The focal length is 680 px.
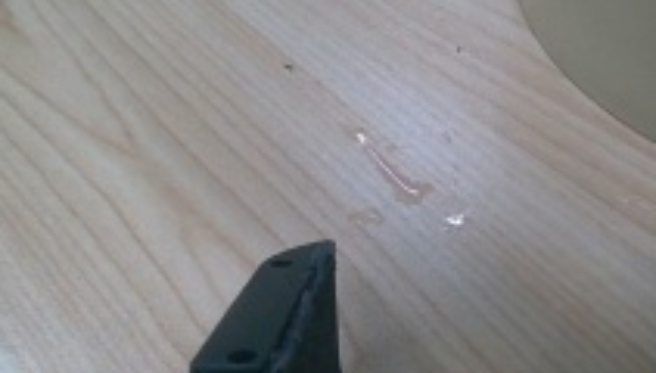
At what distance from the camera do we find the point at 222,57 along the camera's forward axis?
0.509 feet

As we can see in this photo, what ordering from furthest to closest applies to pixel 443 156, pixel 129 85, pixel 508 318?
pixel 129 85 → pixel 443 156 → pixel 508 318

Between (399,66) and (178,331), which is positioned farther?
(399,66)

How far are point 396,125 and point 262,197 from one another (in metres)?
0.03

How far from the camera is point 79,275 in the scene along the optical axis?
4.98 inches

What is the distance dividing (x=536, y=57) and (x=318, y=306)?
87 millimetres

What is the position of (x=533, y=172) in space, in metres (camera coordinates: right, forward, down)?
(0.039, 0.126, -0.003)

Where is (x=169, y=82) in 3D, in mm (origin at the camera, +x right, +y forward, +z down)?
(-32, 152, -22)

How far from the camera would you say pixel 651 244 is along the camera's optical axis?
113mm

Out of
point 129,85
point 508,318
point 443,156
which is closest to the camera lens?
point 508,318

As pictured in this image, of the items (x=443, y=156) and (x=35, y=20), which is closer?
(x=443, y=156)

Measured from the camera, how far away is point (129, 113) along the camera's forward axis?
0.15 meters

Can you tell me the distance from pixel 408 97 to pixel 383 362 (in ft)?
0.19

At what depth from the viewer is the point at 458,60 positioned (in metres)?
0.15

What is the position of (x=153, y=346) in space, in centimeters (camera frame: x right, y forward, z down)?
(-2.8, 11.6, 2.7)

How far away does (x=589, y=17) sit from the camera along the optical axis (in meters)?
0.12

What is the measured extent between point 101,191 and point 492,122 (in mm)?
77

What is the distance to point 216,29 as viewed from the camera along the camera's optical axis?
161 mm

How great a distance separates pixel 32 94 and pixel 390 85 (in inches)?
2.95

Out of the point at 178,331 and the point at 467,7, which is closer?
the point at 178,331

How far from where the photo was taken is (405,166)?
0.13m

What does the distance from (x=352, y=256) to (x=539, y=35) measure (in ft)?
0.21

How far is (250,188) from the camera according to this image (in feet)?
0.44
